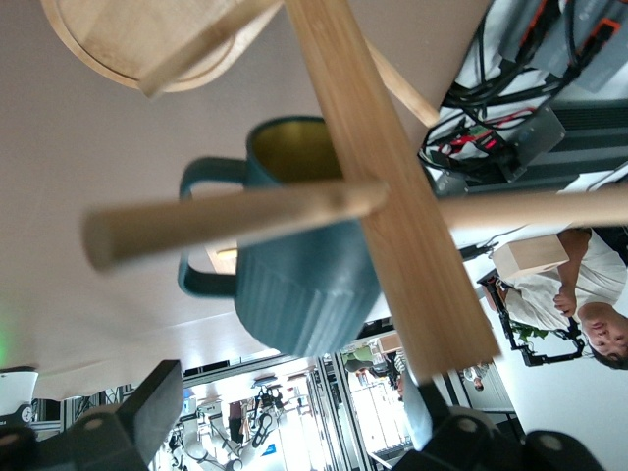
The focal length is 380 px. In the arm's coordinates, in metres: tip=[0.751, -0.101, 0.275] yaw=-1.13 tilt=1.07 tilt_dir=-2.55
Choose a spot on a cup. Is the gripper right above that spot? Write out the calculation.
Cup: at (304, 286)
Going straight down, the gripper lands at: (278, 323)
Error right in the picture ≈ 0.016 m
Error up in the picture ≈ 0.025 m
Picture right, in the arm's axes = (cos(yaw), sin(yaw)) = (cos(-1.13), sin(-1.13)) = (0.427, -0.904)
Picture up, in the arm's axes = (-sin(yaw), cos(yaw)) = (0.904, 0.427)
Move = error right × picture right + error up × picture up = 0.016 × (0.427, -0.904) + 0.025 × (0.904, 0.427) = (0.029, -0.004) m
Goal = tip + move = (0.751, -0.101) + (0.029, -0.004) = (0.780, -0.105) m
Distance to move = √(0.029² + (-0.004)²) = 0.029 m
Lined up (within 0.02 m)? 0.029 ≥ 0.02, so no
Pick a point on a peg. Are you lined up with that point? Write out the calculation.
Peg: at (227, 216)
Going straight down, the gripper lands at: (278, 323)
Error right in the picture ≈ -0.002 m
Error up in the picture ≈ 0.085 m
Picture right, in the arm's axes = (cos(yaw), sin(yaw)) = (cos(-1.13), sin(-1.13)) = (0.427, -0.904)
Picture up, in the arm's axes = (-sin(yaw), cos(yaw)) = (0.904, 0.427)
Move = error right × picture right + error up × picture up = -0.002 × (0.427, -0.904) + 0.085 × (0.904, 0.427) = (0.076, 0.038) m
Goal = tip + move = (0.751, -0.101) + (0.076, 0.038) = (0.827, -0.063) m
Distance to move = √(0.076² + 0.038²) = 0.085 m
Lined up (within 0.02 m)? 0.085 ≥ 0.02, so no
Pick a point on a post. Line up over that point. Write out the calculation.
Post: at (392, 197)
Going straight down, the gripper lands at: (278, 323)
Error right in the picture ≈ 0.051 m
Error up in the picture ≈ 0.062 m
Picture right, in the arm's axes = (cos(yaw), sin(yaw)) = (cos(-1.13), sin(-1.13)) = (0.427, -0.904)
Picture up, in the arm's axes = (-sin(yaw), cos(yaw)) = (0.904, 0.427)
Move = error right × picture right + error up × picture up = 0.051 × (0.427, -0.904) + 0.062 × (0.904, 0.427) = (0.078, -0.020) m
Goal = tip + move = (0.751, -0.101) + (0.078, -0.020) = (0.829, -0.121) m
Distance to move = √(0.078² + (-0.020)²) = 0.081 m
Already lined up (within 0.02 m)? 0.081 ≥ 0.02, so no
